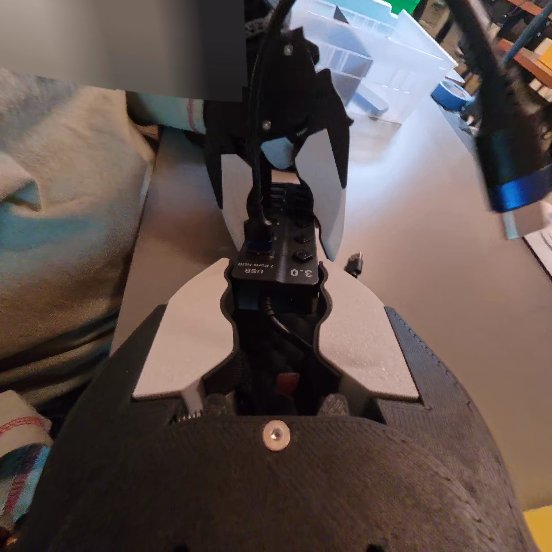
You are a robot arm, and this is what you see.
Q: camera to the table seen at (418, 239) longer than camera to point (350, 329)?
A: Yep.
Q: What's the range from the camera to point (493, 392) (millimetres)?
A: 220
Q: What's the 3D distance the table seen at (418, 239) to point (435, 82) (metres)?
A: 0.295
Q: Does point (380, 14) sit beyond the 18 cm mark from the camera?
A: Yep.
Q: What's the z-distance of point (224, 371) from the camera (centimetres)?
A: 7.0
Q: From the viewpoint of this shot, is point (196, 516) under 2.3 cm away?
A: Nope.
